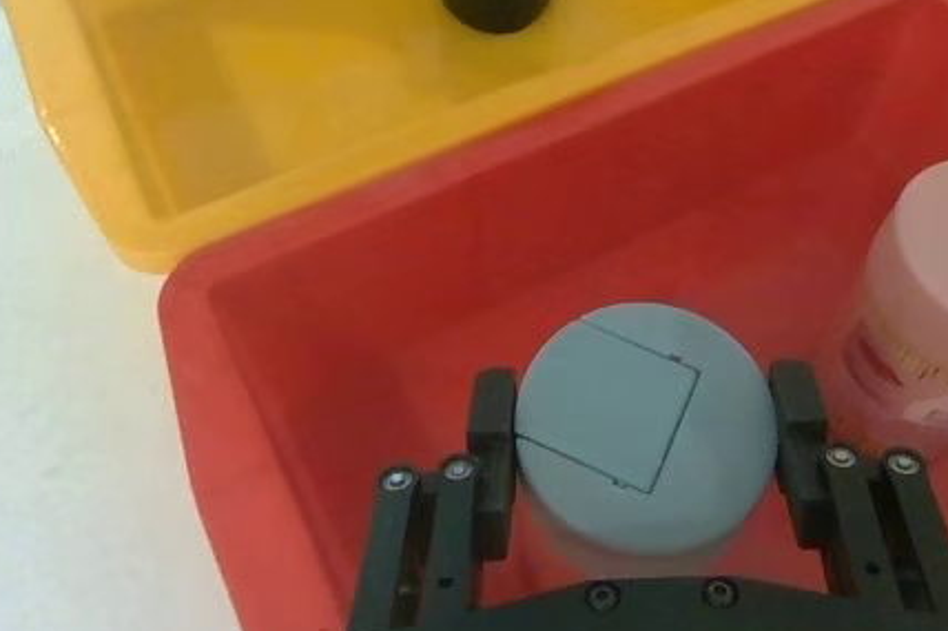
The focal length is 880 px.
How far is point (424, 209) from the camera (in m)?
0.212
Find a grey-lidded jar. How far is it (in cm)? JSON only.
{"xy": [647, 426], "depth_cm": 16.3}
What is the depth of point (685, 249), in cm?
28.5
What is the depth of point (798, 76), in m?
0.266
